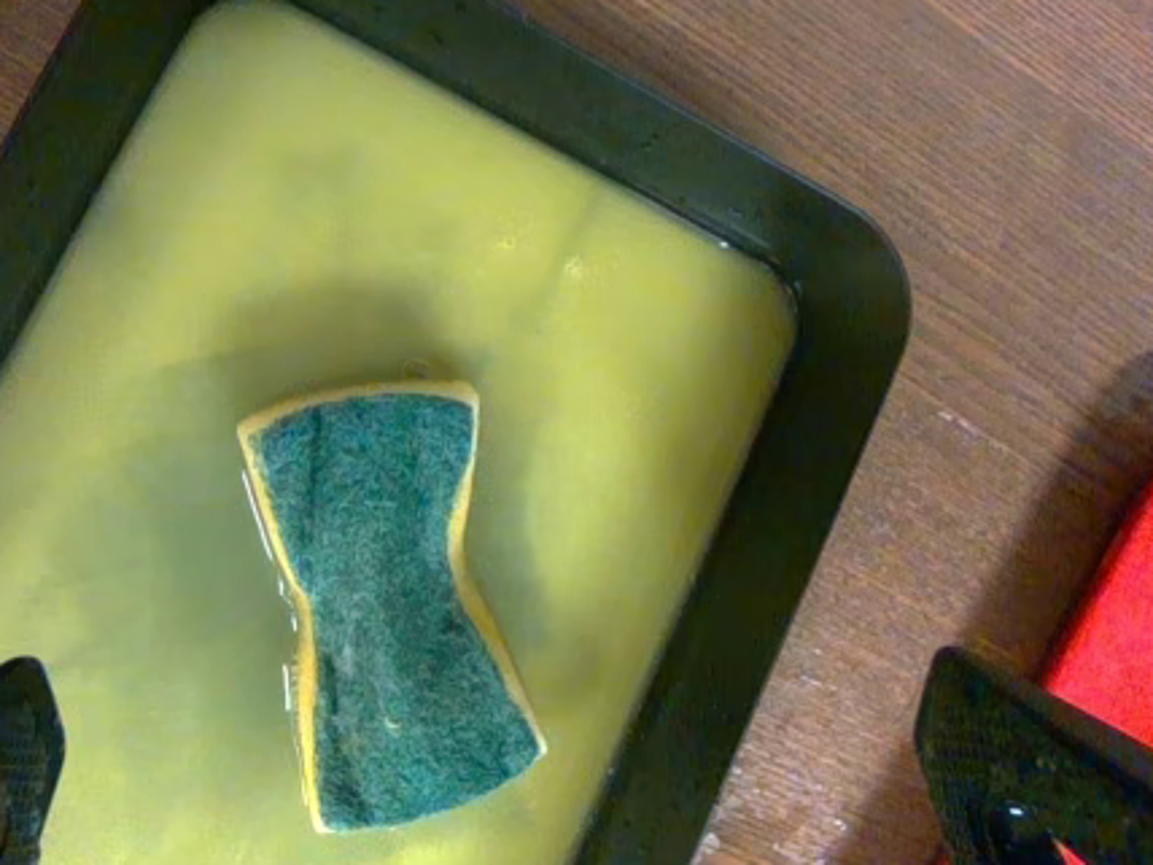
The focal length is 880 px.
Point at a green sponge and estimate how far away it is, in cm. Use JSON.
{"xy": [418, 731], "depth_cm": 18.4}
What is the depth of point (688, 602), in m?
0.227
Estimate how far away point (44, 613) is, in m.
0.197
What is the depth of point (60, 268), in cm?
20.0
